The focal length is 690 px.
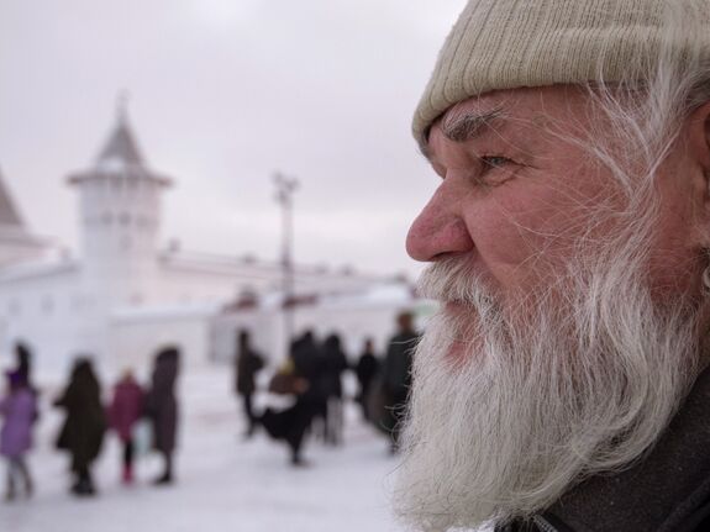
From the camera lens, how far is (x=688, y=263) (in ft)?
2.22

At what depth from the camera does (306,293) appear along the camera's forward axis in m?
27.9

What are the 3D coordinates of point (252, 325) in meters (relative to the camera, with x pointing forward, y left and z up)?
(25.71, 3.82, -2.21)

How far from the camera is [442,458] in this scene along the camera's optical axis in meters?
0.76

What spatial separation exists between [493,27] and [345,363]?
734 centimetres

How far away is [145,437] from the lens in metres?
6.39

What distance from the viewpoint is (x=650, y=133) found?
0.67 m

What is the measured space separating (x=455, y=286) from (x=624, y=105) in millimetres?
251

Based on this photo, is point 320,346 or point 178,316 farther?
point 178,316

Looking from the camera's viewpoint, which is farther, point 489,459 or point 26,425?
point 26,425

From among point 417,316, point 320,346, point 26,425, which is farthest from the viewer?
point 417,316

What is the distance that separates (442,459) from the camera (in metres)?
0.76

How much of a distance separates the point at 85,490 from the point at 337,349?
10.1 ft

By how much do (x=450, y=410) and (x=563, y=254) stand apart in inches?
8.2

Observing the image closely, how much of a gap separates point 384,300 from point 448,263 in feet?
74.1

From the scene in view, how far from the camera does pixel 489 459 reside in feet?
2.35

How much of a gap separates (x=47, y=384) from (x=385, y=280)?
64.9ft

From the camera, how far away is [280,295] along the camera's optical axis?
26132 mm

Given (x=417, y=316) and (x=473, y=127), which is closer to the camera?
(x=473, y=127)

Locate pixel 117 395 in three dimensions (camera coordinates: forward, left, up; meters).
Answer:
(6.51, 2.25, -1.23)

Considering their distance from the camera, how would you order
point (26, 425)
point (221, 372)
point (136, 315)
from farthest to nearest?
point (136, 315) → point (221, 372) → point (26, 425)

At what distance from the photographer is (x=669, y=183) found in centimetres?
68

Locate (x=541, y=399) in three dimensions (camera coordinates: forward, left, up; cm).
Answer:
(70, -19, -13)
